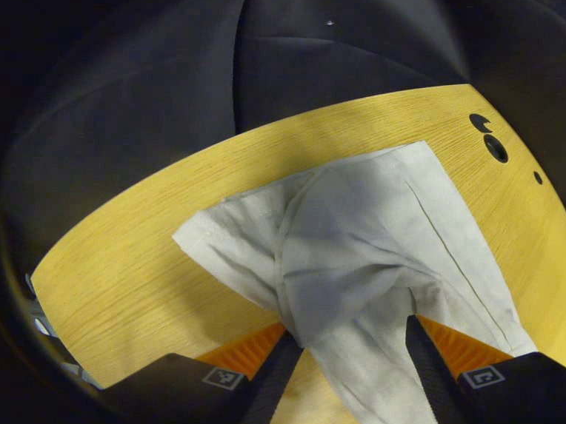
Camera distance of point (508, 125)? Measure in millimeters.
281 mm.

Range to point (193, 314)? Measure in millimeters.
166 mm.

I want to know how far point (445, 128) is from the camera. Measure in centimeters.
24.9 cm.

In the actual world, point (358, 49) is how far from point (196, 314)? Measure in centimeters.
55.1 cm.

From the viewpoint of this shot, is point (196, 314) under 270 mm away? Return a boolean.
True

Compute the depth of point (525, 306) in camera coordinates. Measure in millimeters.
166 mm.

